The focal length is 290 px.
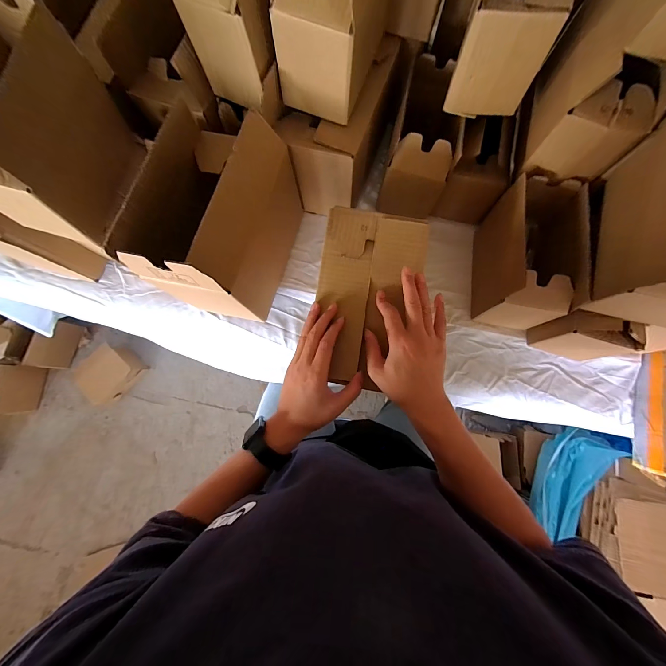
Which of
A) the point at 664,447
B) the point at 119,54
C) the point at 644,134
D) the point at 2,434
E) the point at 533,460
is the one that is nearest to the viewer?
the point at 644,134

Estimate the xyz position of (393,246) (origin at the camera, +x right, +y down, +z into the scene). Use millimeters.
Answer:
(78, -113, 379)

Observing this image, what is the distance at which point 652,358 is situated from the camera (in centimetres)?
48.6

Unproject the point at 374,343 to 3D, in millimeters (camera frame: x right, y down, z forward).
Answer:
(52, 14, 362)

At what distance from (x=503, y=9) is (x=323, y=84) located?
0.665 feet

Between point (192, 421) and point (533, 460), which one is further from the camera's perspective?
point (192, 421)

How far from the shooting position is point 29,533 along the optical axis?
1.017 meters

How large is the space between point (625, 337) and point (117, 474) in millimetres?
1471

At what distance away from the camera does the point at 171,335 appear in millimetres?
859

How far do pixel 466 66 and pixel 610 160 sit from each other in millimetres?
214

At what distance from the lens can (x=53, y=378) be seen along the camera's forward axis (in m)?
1.143

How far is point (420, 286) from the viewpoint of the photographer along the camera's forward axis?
0.351 meters

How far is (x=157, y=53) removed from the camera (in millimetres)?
449

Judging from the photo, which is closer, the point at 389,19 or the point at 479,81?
the point at 479,81

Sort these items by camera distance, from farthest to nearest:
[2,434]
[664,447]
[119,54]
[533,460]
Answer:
[2,434]
[533,460]
[664,447]
[119,54]

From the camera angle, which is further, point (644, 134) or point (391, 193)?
point (391, 193)

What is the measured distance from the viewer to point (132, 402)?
111.8 cm

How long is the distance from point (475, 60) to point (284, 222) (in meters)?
0.317

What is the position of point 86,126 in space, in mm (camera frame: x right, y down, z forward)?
(-297, -249, 350)

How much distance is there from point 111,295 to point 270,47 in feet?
1.600

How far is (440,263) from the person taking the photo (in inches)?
22.21

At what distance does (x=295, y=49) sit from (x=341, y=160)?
130mm

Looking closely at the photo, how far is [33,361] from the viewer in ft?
3.321
